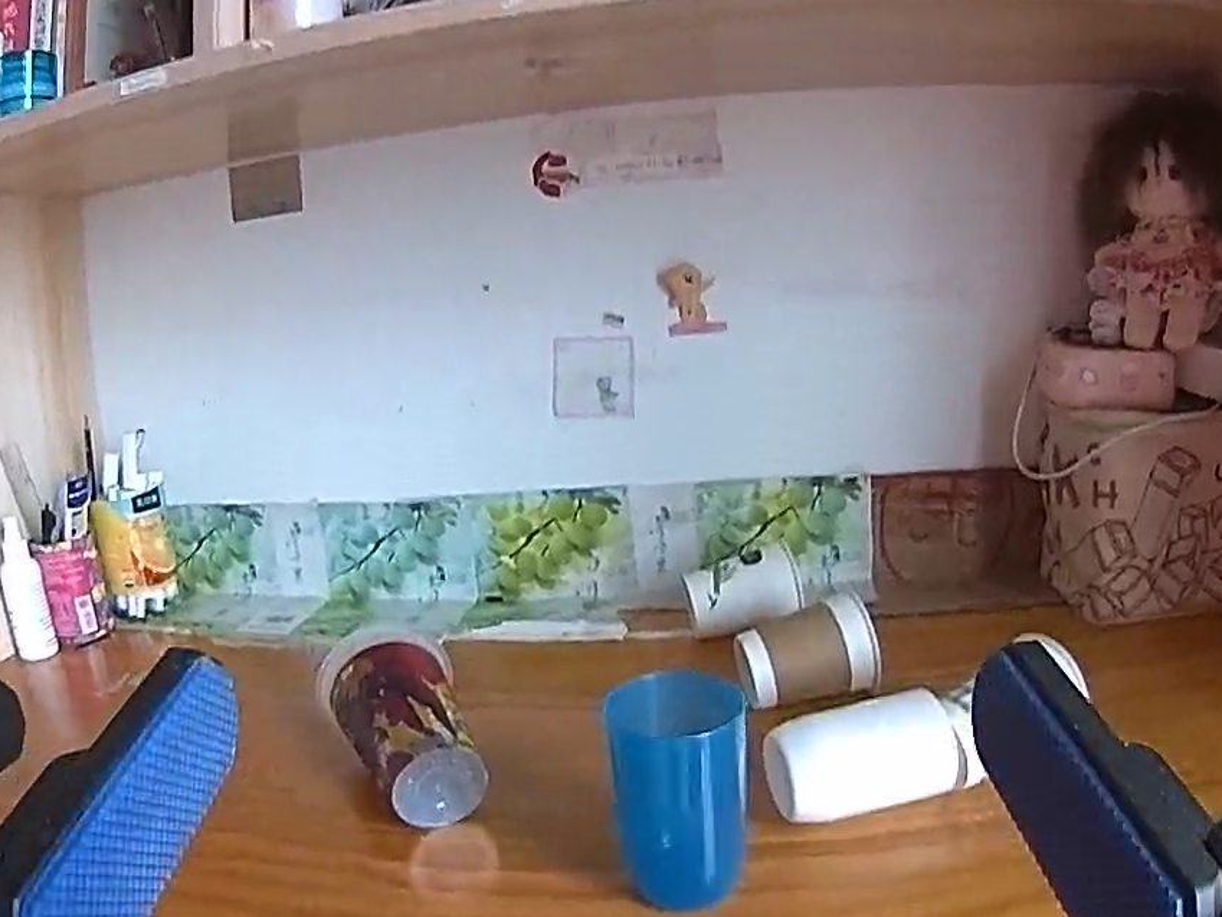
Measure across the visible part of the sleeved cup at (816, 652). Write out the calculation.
Physical size ~ 9.3 cm
Endpoints: (734, 669), (877, 641)
Size in the image = sqrt((877 - 734)**2 + (669 - 641)**2) = 146 px
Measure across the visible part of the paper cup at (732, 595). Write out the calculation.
Physical size ~ 9.1 cm
Endpoints: (688, 610), (801, 573)
Size in the image = sqrt((801 - 688)**2 + (610 - 573)**2) = 119 px
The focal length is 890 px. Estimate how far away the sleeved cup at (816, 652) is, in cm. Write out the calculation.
Depth = focal length * physical size / size in the image = 890 * 9.3 / 146 = 56.7 cm
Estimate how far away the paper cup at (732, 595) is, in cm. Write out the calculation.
Depth = focal length * physical size / size in the image = 890 * 9.1 / 119 = 68.1 cm
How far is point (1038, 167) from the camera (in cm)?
69.7
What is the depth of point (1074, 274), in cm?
70.4
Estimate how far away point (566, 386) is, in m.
0.784
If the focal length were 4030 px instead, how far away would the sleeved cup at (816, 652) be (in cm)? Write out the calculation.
Depth = focal length * physical size / size in the image = 4030 * 9.3 / 146 = 256.7 cm
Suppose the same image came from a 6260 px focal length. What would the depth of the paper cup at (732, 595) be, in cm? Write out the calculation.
Depth = focal length * physical size / size in the image = 6260 * 9.1 / 119 = 478.7 cm
